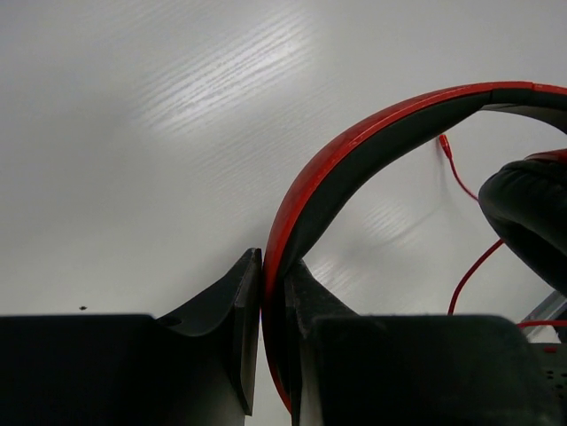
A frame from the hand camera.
Q1. Can you tell me whether pixel 335,267 or pixel 376,158 is closer to the camera?
A1. pixel 376,158

Q2. Which is nearer to us in this shot, pixel 100,62 or pixel 507,128?
A2. pixel 100,62

Q3. depth check: pixel 366,258 vs pixel 526,374, which is farther
A3. pixel 366,258

Q4. What's the distance to pixel 244,153 from the camera position? Roughly is fine.
A4. 30 centimeters

Q5. Using depth, how far is pixel 335,267 from pixel 507,128? Roughly is fine.
A5. 25 centimeters

Q6. How far is pixel 526,374 away from pixel 366,258? Roughly is fine.
A6. 31 centimeters

Q7. Measure how far pixel 376,158 and pixel 100,62 are from each other. Roughly is fine.
A7. 25 centimeters

